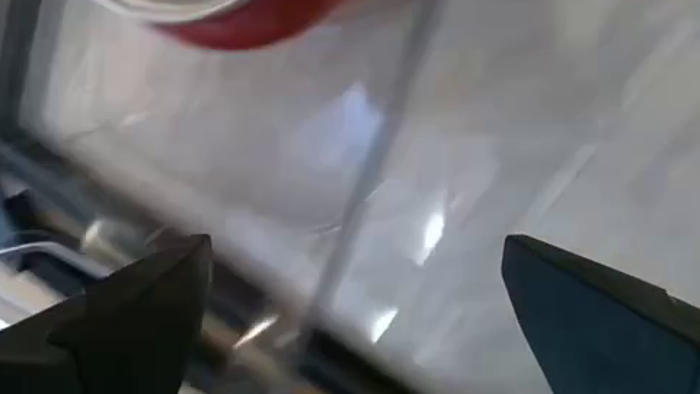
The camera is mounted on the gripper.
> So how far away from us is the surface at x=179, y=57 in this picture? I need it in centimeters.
20.1 centimeters
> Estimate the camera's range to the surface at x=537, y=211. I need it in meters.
0.188 meters
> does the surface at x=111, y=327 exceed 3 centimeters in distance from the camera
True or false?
True
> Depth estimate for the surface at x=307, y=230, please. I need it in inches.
8.5 inches
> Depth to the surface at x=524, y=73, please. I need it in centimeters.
17.1 centimeters
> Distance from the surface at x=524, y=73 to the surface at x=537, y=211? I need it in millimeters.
54 millimeters
